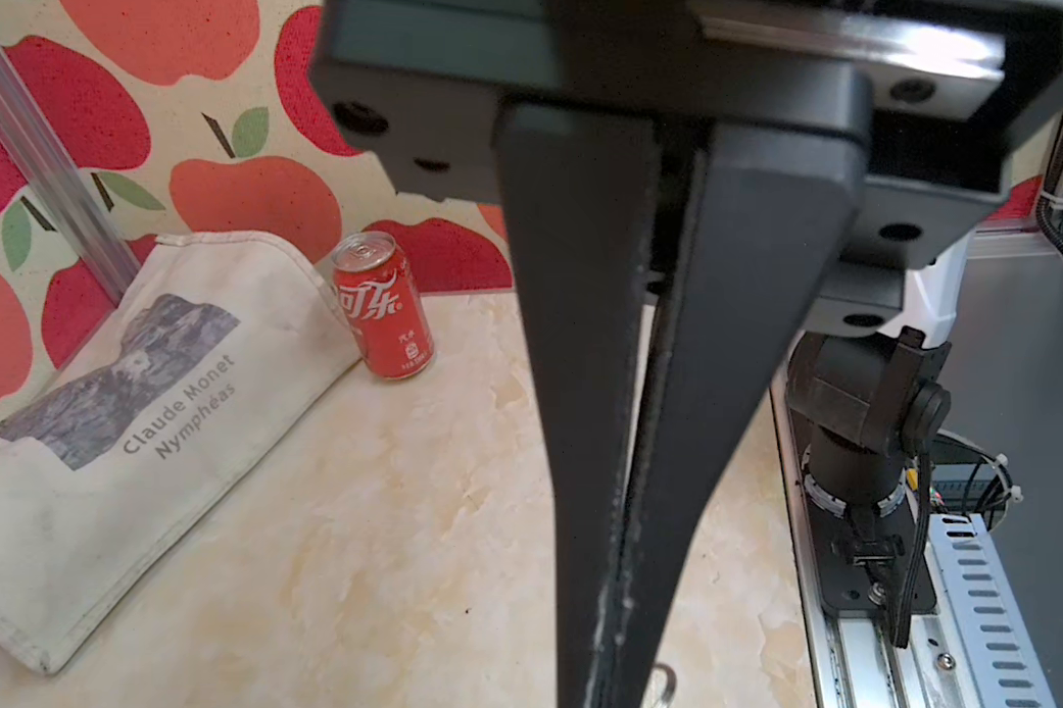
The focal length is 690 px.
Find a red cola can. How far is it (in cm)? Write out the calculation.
Pixel: (374, 267)
Edges: (346, 316), (417, 294)
Size in pixels = sqrt((417 - 346)^2 + (316 - 294)^2) = 74 px
Actual size: about 6.2 cm
Depth = focal length * actual size / size in pixels = 690 * 6.2 / 74 = 57.8 cm
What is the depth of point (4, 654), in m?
0.486
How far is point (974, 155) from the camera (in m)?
0.104
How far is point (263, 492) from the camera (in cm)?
56.2
